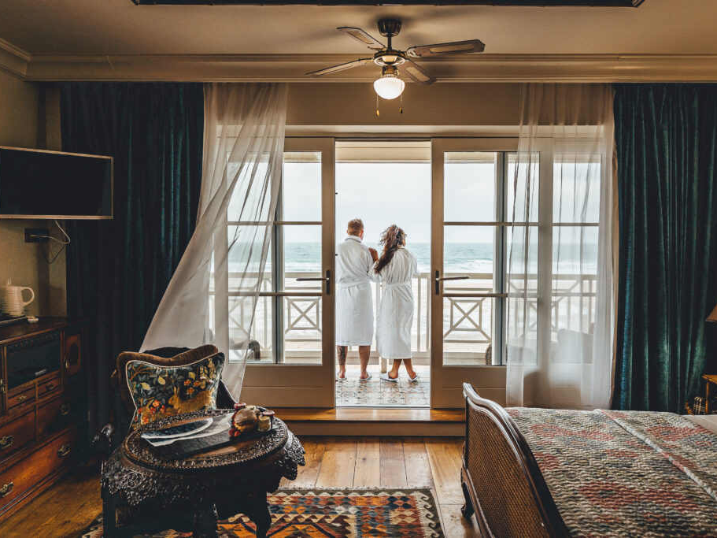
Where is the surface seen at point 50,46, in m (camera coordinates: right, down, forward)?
(-1.88, -1.35, 3.07)

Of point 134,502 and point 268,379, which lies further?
point 268,379

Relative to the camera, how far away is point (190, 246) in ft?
10.7

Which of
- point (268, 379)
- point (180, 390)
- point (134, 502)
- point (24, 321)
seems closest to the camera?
point (134, 502)

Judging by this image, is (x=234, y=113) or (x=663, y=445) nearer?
(x=663, y=445)

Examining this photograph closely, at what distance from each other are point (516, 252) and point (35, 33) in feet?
10.4

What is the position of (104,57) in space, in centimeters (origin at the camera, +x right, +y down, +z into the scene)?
(-163, -136, 322)

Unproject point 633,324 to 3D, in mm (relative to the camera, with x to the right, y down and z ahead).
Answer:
(1823, 370, 3208)

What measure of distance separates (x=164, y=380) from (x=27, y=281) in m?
1.59

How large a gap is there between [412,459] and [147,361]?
1.68m

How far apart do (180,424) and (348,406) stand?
1.82 m

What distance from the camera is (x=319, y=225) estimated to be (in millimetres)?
3539

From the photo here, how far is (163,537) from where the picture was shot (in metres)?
2.23

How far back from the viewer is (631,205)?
10.4 feet

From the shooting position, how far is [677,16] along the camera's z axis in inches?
98.6

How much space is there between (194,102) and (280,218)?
3.11 feet

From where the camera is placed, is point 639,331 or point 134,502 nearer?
point 134,502

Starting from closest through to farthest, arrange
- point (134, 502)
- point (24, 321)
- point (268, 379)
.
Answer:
point (134, 502), point (24, 321), point (268, 379)

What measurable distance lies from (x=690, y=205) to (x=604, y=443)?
213 centimetres

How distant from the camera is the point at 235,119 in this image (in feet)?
10.9

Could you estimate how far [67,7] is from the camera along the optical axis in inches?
99.4

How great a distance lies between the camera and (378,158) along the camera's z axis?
5.67 meters

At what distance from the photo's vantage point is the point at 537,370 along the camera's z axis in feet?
10.9
